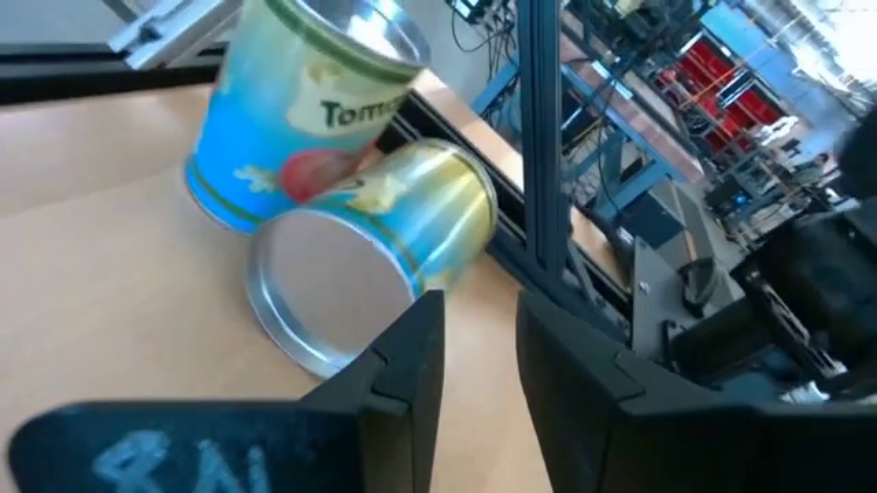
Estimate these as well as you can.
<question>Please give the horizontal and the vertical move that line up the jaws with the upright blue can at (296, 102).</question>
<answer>left 0.058 m / up 0.048 m</answer>
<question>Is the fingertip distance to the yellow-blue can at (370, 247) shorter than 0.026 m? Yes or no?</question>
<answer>no</answer>
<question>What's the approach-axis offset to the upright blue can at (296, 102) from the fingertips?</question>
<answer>0.060 m</answer>
